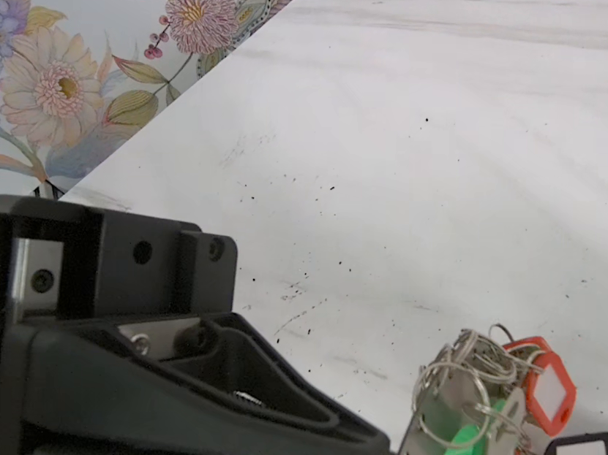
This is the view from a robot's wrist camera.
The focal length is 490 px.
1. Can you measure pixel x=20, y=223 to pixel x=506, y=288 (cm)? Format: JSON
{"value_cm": 26.5}
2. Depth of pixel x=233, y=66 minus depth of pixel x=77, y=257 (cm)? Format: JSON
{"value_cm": 47.6}
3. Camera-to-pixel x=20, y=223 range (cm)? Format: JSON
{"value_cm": 14.1}
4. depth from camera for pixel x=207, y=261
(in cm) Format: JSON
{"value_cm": 16.8}
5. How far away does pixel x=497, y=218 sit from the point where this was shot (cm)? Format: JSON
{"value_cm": 33.5}
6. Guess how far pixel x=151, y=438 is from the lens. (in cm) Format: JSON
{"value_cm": 11.4}
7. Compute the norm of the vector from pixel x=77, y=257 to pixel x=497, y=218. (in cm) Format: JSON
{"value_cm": 27.3}
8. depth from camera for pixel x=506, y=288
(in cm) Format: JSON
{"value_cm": 30.5}
